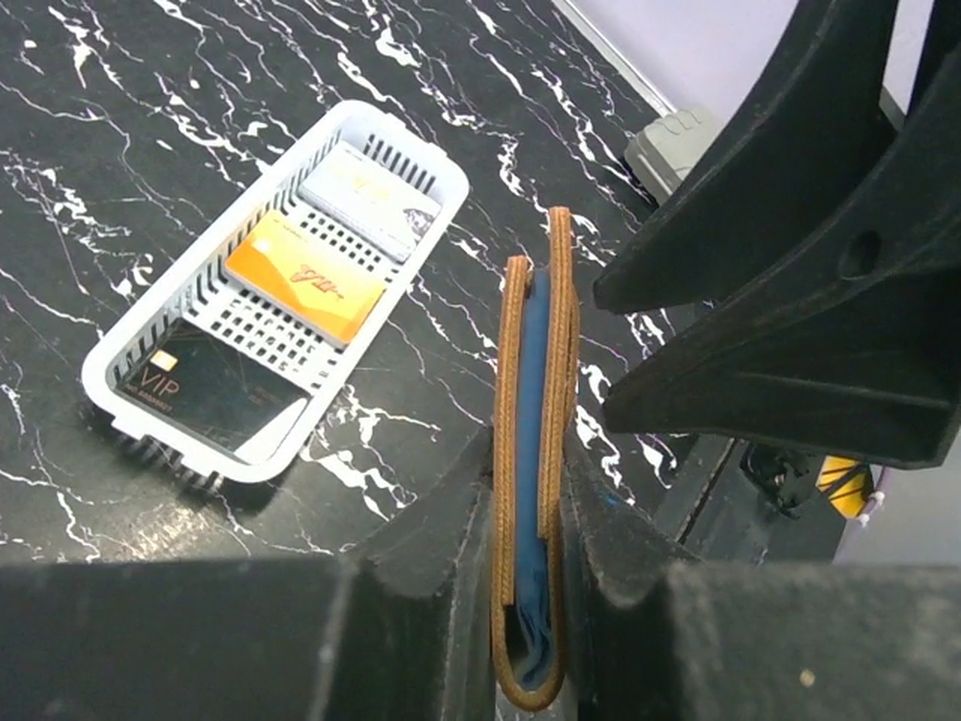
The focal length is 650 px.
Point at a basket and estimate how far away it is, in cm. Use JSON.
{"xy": [122, 376], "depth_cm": 33.6}
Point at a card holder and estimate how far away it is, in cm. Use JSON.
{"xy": [535, 376], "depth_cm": 10.6}
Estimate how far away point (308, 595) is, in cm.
3.3
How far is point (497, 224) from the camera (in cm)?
52.6
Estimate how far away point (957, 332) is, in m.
0.130
